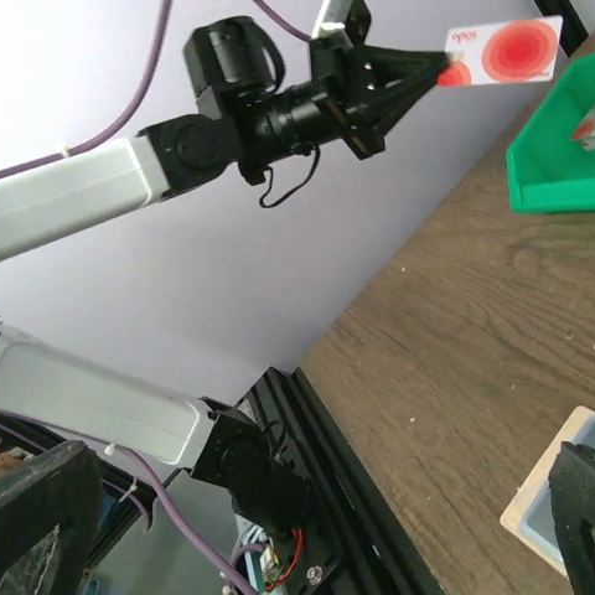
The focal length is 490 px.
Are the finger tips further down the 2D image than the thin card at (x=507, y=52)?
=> Yes.
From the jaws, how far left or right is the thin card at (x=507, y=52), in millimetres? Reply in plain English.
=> From here, 138 millimeters to the right.
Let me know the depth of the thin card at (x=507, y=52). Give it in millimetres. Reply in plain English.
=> That's 365 millimeters.
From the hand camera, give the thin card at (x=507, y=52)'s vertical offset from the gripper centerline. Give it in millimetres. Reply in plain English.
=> About 86 millimeters up.
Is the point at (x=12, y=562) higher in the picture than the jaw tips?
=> No.
